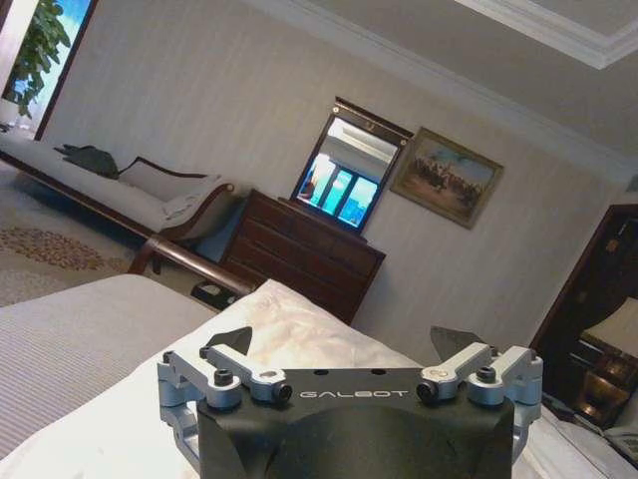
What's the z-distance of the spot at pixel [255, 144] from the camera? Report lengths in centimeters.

About 342.5 cm

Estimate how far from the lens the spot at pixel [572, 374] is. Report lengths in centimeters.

About 291.6 cm

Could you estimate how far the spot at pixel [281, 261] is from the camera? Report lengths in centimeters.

About 301.2 cm

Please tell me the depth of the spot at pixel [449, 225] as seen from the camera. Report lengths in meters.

About 3.382 m

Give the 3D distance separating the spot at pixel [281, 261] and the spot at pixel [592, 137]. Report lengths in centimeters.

About 268.9 cm

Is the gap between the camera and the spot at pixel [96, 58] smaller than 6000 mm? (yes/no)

Yes

